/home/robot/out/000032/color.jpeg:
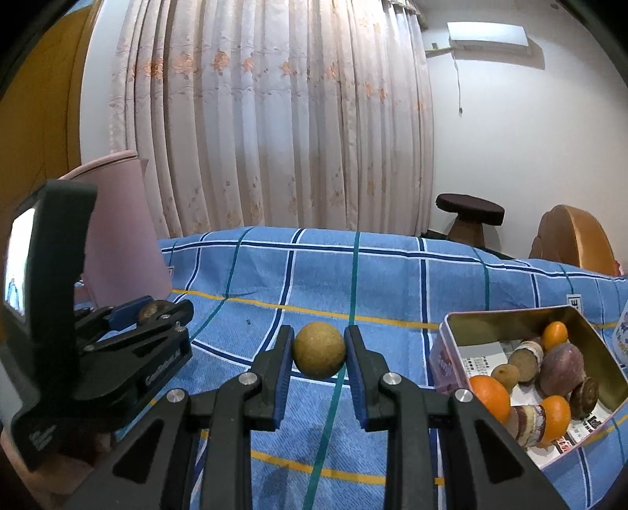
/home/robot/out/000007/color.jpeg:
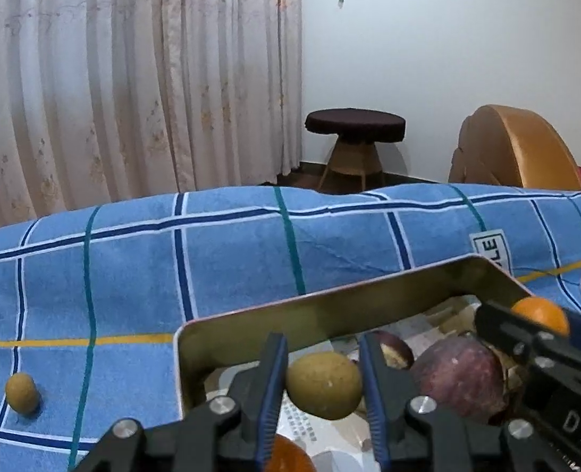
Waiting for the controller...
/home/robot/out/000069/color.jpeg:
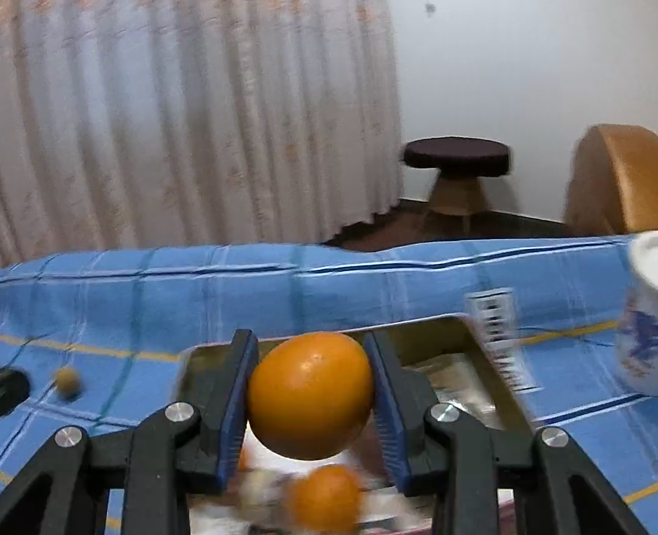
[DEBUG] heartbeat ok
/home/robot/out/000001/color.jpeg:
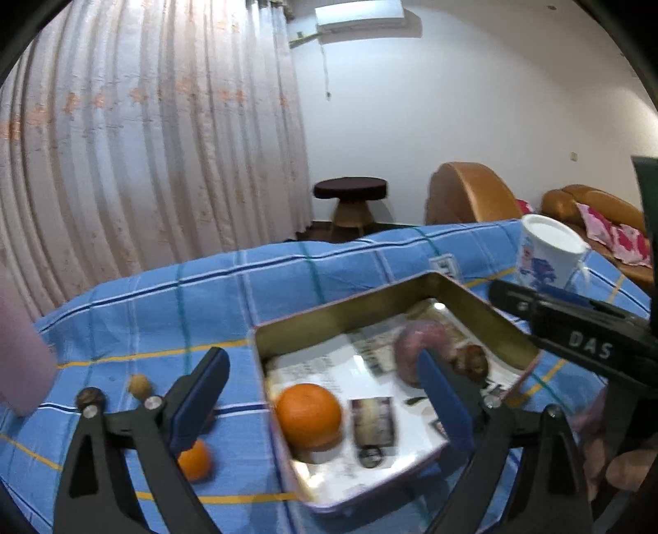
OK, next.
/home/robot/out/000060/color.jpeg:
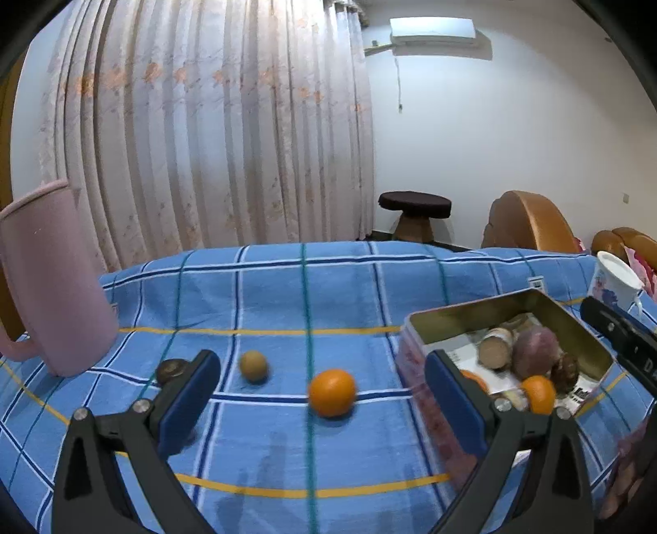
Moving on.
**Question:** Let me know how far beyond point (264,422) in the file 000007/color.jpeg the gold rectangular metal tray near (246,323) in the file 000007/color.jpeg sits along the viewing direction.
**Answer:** About 3.6 inches.

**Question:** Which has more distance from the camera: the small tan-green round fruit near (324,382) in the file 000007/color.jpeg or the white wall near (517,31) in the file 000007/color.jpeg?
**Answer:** The white wall.

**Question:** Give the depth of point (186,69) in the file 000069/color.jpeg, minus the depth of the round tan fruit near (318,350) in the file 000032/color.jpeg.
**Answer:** 39.9 inches.

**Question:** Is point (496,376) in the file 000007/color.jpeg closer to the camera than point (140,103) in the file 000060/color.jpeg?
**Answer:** Yes.

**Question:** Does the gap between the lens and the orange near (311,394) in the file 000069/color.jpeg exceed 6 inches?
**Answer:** No.

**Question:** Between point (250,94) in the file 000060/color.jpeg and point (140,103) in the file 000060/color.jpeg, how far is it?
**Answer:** About 22.7 inches.

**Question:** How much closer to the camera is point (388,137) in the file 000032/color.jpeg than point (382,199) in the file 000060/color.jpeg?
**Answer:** 13.7 inches.

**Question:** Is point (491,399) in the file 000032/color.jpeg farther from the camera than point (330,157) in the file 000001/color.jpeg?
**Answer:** No.

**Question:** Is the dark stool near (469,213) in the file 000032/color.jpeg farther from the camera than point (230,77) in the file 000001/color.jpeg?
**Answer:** Yes.

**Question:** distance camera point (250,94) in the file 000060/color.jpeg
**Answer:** About 37.9 inches.

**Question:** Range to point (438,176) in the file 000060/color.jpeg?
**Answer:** About 80.9 inches.

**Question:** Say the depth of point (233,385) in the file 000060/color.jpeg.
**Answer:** About 7.8 inches.

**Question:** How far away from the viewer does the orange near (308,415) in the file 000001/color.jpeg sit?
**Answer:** About 5.4 inches.

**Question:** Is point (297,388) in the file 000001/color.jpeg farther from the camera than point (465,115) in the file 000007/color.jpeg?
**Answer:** No.

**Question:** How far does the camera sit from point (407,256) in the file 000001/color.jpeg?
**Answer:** About 11.2 inches.

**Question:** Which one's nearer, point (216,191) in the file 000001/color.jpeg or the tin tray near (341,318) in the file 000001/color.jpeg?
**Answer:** The tin tray near (341,318) in the file 000001/color.jpeg.

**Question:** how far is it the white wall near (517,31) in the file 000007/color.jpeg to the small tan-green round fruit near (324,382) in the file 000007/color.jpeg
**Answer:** About 99.4 inches.

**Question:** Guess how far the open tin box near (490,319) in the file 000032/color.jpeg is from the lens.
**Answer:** About 7.0 inches.

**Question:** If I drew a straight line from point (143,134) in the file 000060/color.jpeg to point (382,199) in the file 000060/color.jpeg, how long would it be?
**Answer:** About 66.4 inches.

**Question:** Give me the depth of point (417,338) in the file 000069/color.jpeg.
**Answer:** About 10.4 inches.

